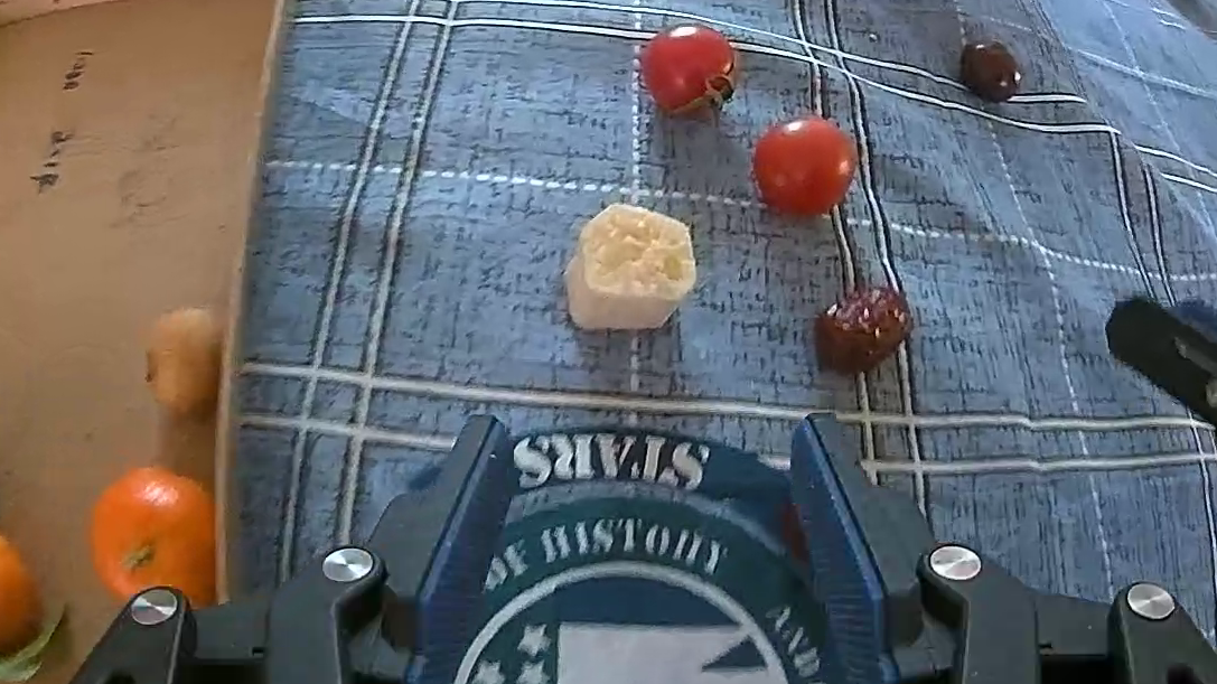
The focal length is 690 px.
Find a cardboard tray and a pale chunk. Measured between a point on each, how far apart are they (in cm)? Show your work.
Cardboard tray: pixel (58, 191), depth: about 17.2 cm
Pale chunk: pixel (632, 268), depth: about 17.6 cm
Offset across the image: about 20.0 cm
Depth offset = 17.6 - 17.2 = 0.4 cm
Total distance = sqrt(offset across the image^2 + depth offset^2) = sqrt(20.0^2 + 0.4^2) = 20.0 cm
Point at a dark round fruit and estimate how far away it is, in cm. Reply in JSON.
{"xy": [990, 68], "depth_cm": 26.9}
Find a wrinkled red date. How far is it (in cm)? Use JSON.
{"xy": [864, 326], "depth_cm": 18.8}
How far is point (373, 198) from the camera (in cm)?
20.0
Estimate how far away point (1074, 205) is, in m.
0.26
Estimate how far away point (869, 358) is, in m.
0.19
